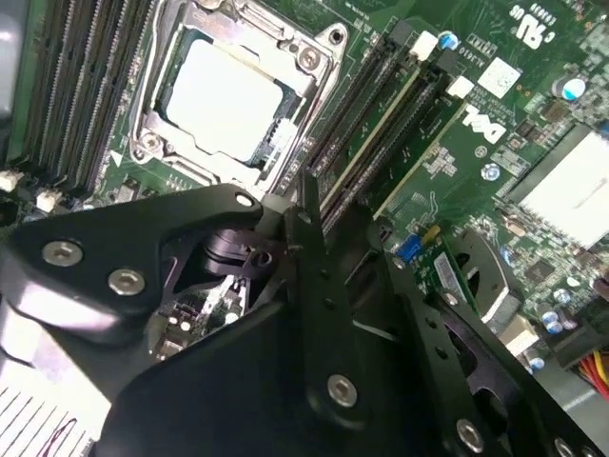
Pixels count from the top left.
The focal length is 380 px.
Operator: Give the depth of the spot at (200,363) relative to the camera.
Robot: 6.4 centimetres
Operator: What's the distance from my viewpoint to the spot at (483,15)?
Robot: 14.5 centimetres
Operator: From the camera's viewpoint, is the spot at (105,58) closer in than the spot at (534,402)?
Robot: no
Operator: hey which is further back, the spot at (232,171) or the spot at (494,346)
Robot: the spot at (232,171)
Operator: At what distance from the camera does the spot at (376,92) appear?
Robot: 16.1 centimetres
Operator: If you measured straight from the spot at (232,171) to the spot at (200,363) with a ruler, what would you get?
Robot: 12.9 centimetres
